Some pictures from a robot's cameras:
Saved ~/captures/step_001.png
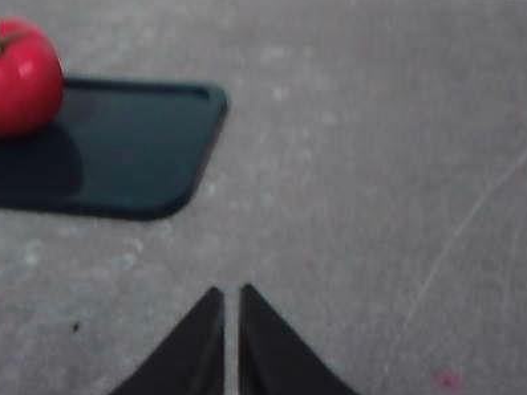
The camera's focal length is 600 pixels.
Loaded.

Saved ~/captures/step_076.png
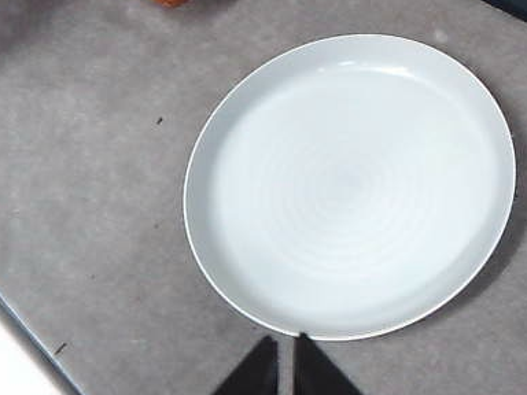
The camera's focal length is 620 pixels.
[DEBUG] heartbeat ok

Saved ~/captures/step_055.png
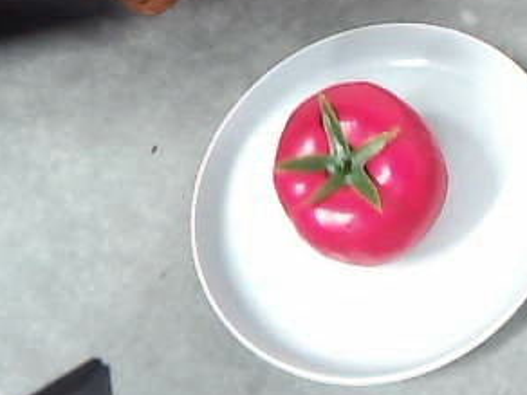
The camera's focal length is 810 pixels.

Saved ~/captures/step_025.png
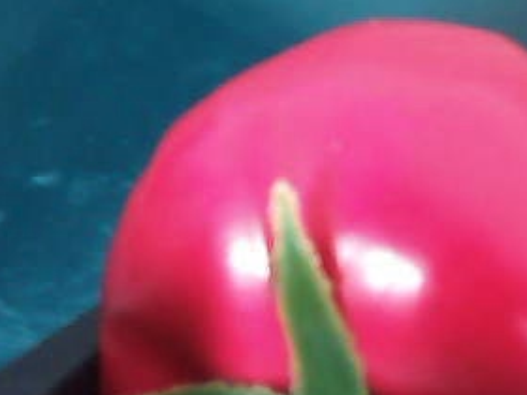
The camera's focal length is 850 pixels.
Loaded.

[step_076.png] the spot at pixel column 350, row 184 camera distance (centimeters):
35
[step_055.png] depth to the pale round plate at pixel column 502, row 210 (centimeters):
37
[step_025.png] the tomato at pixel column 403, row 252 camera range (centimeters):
8
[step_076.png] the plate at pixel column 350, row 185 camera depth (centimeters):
35
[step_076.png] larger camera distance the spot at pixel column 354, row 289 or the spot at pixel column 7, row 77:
spot at pixel column 7, row 77
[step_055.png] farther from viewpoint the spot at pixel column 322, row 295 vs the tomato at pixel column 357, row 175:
spot at pixel column 322, row 295
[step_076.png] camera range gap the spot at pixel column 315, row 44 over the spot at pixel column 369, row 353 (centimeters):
6
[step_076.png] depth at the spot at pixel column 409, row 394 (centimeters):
30
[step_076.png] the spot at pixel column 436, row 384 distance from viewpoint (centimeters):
30
